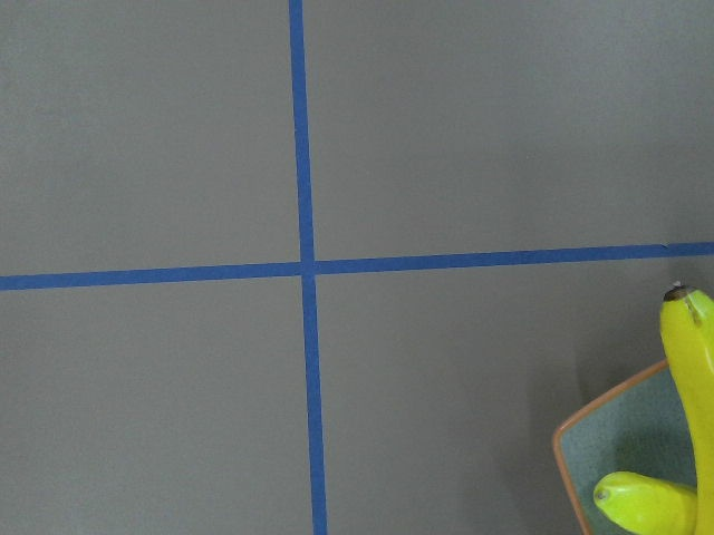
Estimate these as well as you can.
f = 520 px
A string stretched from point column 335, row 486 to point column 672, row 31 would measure 0.432 meters.
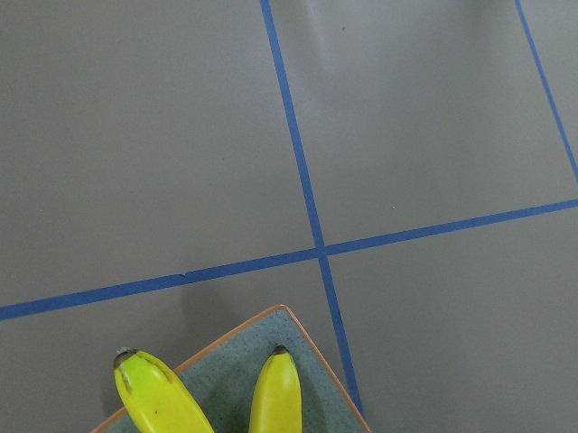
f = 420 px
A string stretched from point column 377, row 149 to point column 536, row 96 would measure 0.282 meters.
